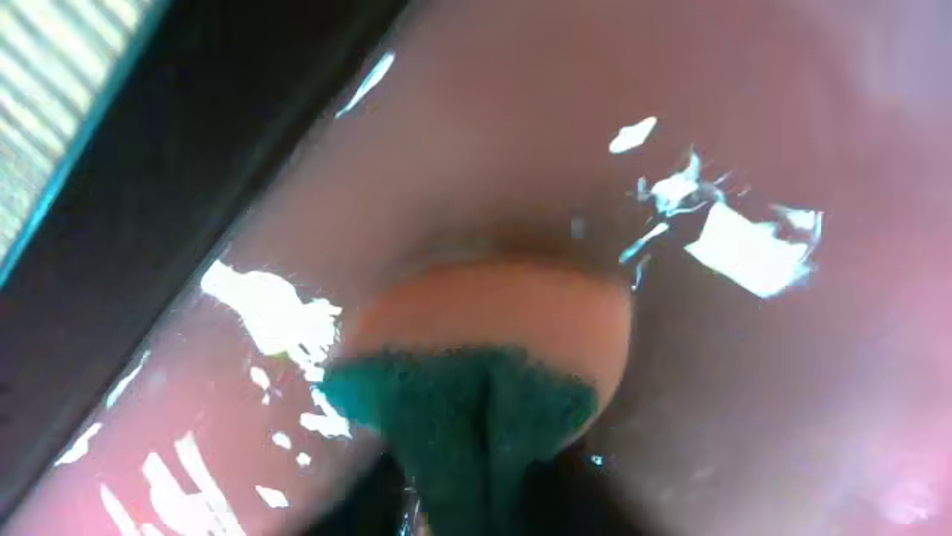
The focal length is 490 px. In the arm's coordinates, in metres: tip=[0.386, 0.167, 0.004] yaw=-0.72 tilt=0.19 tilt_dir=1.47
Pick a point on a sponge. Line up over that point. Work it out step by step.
Sponge: at (476, 371)
Spot straight below the gripper: (475, 427)
Error right in the picture ≈ 0.002 m
Error up in the picture ≈ 0.026 m
Picture right, in the arm's axes = (cos(yaw), sin(yaw)) = (cos(-0.72), sin(-0.72)) = (0.752, -0.659)
Picture up, in the arm's axes = (-sin(yaw), cos(yaw)) = (0.659, 0.752)
Move = error right × picture right + error up × picture up = 0.002 × (0.752, -0.659) + 0.026 × (0.659, 0.752) = (0.019, 0.018) m
New position = tip + move = (0.386, 0.167) + (0.019, 0.018) = (0.405, 0.185) m
Distance to move = √(0.019² + 0.018²) = 0.026 m
Lined up before the move (within 0.02 m)? 0.026 ≥ 0.02, so no
